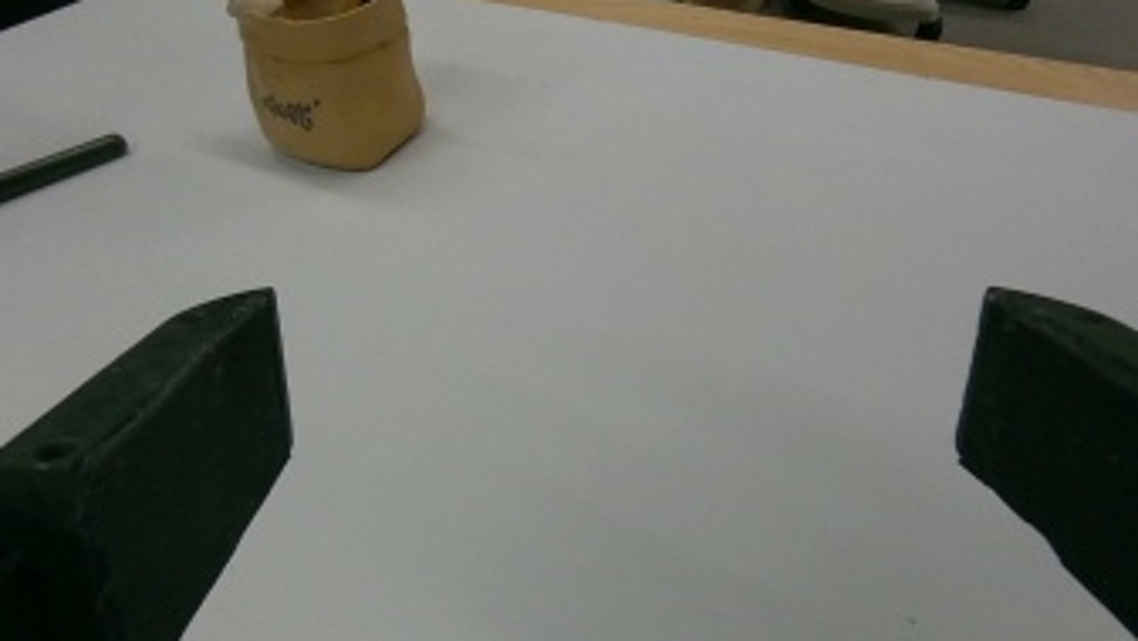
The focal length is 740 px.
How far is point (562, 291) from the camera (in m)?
0.285
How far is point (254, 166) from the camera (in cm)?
36.9
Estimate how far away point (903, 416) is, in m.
0.230
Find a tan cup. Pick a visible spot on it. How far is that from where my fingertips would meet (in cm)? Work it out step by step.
Where the fingertips would meet: pixel (613, 312), depth ≈ 11.2 cm
Tan cup: pixel (335, 92), depth ≈ 33.2 cm
Ahead = object depth - fingertip depth = 33.2 - 11.2 = 22.0 cm
Right of the fingertips ≈ -10.8 cm
Down from the fingertips ≈ -8.7 cm
Total distance = √(ahead² + right² + down²) = √(22.0² + (-10.8)² + (-8.7)²) = 26.0 cm
